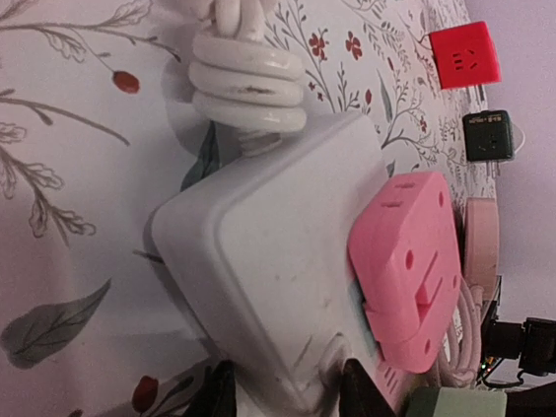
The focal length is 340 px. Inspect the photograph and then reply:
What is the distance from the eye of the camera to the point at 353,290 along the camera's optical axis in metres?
0.10

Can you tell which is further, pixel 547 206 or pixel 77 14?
pixel 547 206

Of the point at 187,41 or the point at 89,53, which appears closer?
the point at 89,53

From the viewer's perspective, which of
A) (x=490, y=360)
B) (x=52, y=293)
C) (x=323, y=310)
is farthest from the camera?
(x=490, y=360)

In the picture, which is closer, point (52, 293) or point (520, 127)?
point (52, 293)

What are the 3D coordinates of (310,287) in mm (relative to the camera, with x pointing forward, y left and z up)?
(82, -8, -20)

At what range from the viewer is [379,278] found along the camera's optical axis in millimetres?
88

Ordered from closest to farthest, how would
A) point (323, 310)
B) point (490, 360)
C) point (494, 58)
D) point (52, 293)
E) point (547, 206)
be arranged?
1. point (52, 293)
2. point (323, 310)
3. point (494, 58)
4. point (490, 360)
5. point (547, 206)

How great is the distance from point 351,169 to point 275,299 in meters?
0.04

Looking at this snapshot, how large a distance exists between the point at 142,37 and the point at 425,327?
126 millimetres

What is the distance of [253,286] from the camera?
70mm

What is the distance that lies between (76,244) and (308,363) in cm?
6.5

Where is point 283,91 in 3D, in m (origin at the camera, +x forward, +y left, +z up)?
(0.077, -0.001, 0.028)

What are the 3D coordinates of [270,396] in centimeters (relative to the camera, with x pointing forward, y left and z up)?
(8.8, 0.2, -5.5)

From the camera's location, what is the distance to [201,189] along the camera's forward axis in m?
0.08

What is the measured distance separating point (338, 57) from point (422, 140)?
115 millimetres

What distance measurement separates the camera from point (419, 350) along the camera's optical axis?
0.10m

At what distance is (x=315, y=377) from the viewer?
0.08m

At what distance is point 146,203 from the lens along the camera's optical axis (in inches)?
3.28

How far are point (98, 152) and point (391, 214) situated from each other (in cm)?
8.1

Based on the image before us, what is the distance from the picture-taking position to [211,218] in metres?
0.07

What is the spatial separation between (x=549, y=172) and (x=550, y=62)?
0.748 feet

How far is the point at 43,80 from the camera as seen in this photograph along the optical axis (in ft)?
0.20
